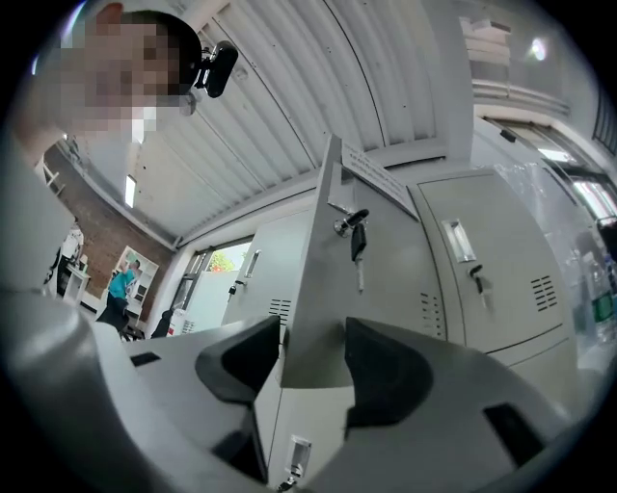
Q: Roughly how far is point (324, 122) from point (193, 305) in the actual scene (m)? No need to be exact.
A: 3.30 metres
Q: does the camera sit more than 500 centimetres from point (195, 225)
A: no
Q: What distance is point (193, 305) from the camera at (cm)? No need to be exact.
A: 211 centimetres
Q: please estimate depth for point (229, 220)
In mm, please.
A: 2117 millimetres
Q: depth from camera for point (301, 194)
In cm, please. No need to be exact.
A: 152 centimetres
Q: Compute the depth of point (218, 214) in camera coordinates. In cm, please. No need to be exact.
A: 235 centimetres
